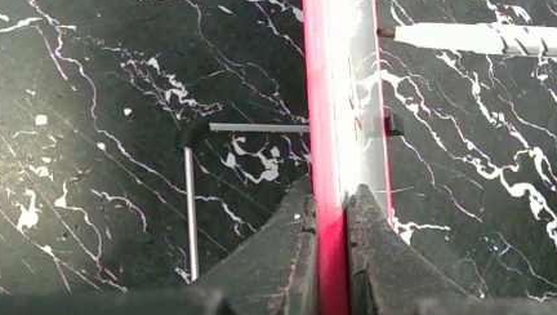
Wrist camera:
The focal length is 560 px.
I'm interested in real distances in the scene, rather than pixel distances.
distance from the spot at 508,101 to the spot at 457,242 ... 153 mm
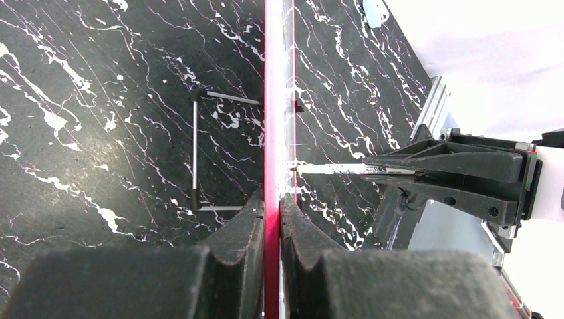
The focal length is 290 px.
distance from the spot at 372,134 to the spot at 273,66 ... 487 mm
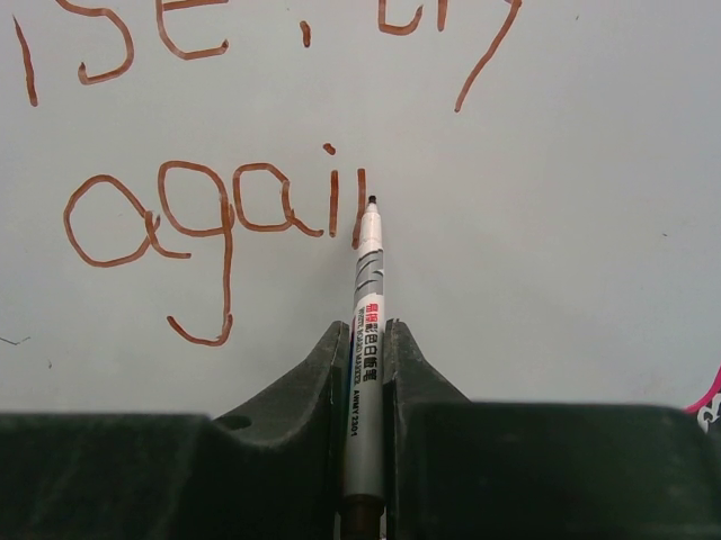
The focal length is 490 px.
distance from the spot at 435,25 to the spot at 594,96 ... 66 mm
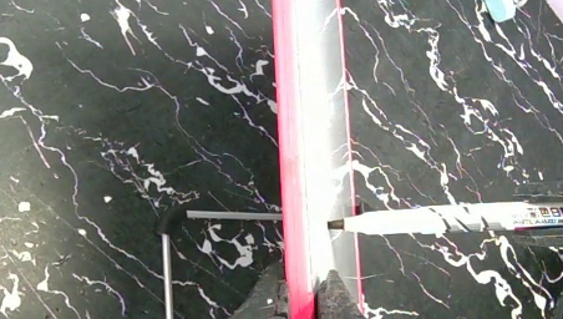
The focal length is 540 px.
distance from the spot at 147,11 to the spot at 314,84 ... 287 mm
